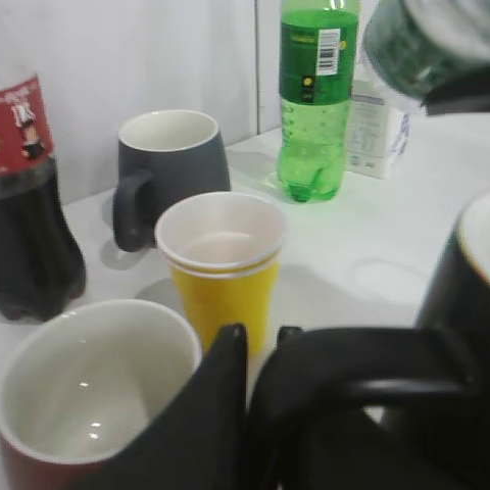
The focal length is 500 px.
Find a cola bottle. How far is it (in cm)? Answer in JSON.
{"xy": [5, 184], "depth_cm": 27.7}
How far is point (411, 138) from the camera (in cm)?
56.0
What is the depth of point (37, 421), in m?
0.208
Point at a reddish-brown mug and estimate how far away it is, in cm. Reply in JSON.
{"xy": [87, 398], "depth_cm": 24.3}
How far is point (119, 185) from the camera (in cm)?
35.5
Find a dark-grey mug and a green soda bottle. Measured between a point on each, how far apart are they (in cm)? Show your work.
Dark-grey mug: pixel (173, 164), depth ≈ 36.1 cm
Green soda bottle: pixel (316, 91), depth ≈ 39.5 cm
Offset in the image plane ≈ 12.4 cm
Depth offset = 39.5 - 36.1 = 3.4 cm
Total distance = sqrt(offset in the image plane^2 + depth offset^2) = sqrt(12.4^2 + 3.4^2) = 12.9 cm
